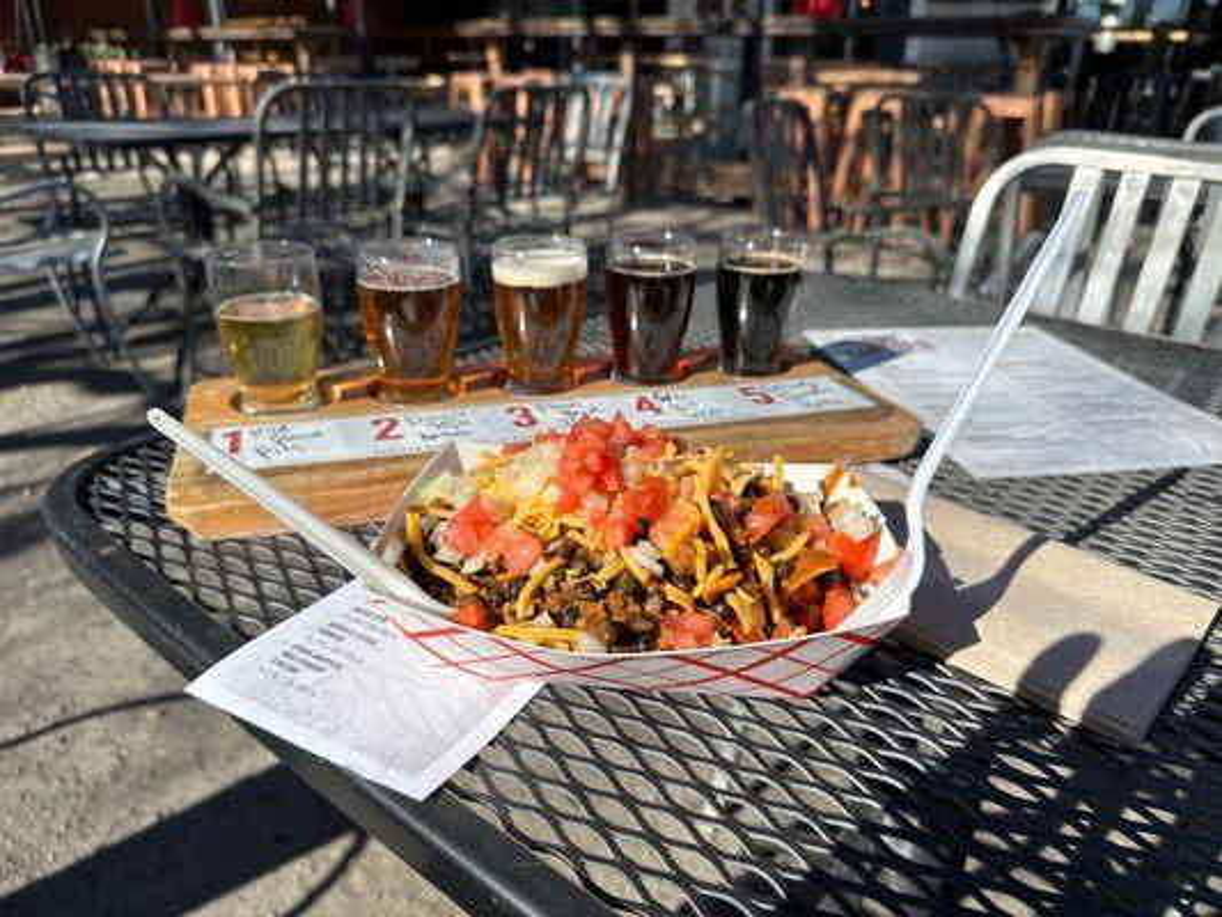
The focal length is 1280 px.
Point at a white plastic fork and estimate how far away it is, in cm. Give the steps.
Position in the image: (957, 420)
Opposite edges: (856, 626), (1076, 191)
Apparent size = √((1076 − 856)² + (626 − 191)²) = 487 px
Real size ≈ 17.5 cm
Distance from the camera = focal length × real size ÷ apparent size = 1280 × 17.5 ÷ 487 = 46.0 cm
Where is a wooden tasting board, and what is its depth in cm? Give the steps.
Position in the image: (393, 473)
Opposite edges: (173, 480), (915, 418)
Apparent size = √((915 − 173)² + (480 − 418)²) = 745 px
Real size ≈ 35.0 cm
Distance from the camera = focal length × real size ÷ apparent size = 1280 × 35.0 ÷ 745 = 60.1 cm
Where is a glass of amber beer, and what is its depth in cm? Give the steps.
Position in the image: (269, 322)
Opposite edges: (255, 244), (285, 411)
Apparent size = √((285 − 255)² + (411 − 244)²) = 170 px
Real size ≈ 8.9 cm
Distance from the camera = focal length × real size ÷ apparent size = 1280 × 8.9 ÷ 170 = 67.0 cm
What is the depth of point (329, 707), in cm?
45.4
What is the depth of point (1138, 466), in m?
0.696
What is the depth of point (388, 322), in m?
0.676
